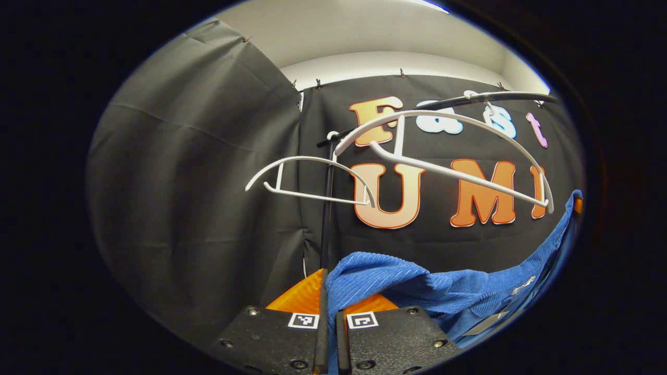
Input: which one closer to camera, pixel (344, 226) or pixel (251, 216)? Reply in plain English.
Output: Between pixel (344, 226) and pixel (251, 216), the one more in the foreground is pixel (251, 216).
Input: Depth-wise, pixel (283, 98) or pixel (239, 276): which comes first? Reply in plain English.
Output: For pixel (283, 98) versus pixel (239, 276), closer to the camera is pixel (239, 276).
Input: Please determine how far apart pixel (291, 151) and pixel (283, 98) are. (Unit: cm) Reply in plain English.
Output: The segment joining pixel (291, 151) and pixel (283, 98) has a length of 35.2 centimetres.
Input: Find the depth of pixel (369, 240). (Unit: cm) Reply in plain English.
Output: In camera coordinates, pixel (369, 240) has a depth of 66.4 centimetres.
